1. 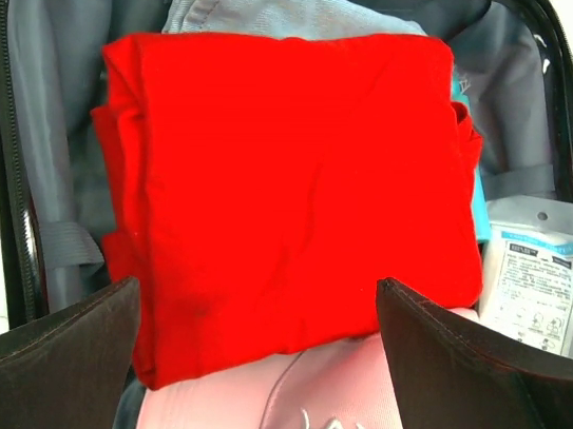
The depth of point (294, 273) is 252 mm.
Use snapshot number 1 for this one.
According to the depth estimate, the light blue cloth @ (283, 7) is 256 mm from the camera.
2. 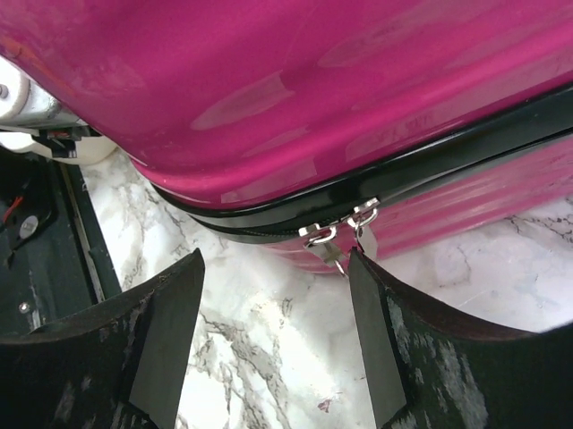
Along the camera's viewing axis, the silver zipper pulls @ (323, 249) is 146 mm out.
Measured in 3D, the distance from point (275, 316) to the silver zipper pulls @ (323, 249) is 126 mm.
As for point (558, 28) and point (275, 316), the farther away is point (275, 316).
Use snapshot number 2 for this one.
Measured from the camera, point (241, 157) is 107 mm away.
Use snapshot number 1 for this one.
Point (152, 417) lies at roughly 246 mm from the camera.
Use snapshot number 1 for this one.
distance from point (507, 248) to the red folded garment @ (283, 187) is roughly 211 mm
